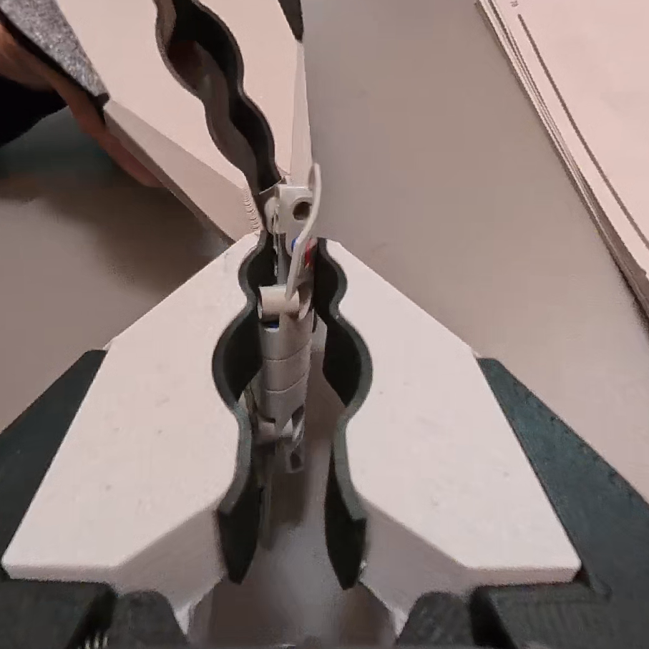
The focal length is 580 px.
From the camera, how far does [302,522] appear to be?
17.2 cm

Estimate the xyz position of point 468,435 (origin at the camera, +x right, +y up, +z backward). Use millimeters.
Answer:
(20, -15, -82)

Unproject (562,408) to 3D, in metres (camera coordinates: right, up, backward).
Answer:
(0.065, -0.023, -0.166)

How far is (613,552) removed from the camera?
0.226 feet

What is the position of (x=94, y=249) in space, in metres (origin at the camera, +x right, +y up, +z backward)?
(-0.099, 0.033, -0.238)

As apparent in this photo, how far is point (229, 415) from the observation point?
0.273 ft

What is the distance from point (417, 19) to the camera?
0.800ft

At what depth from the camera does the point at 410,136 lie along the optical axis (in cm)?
22.0

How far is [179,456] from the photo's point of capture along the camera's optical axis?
0.251 feet

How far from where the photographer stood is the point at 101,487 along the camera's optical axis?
0.072m

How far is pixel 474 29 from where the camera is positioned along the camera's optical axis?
233 mm

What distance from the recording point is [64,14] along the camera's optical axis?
0.148m

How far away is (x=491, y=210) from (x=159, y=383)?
14.5 centimetres
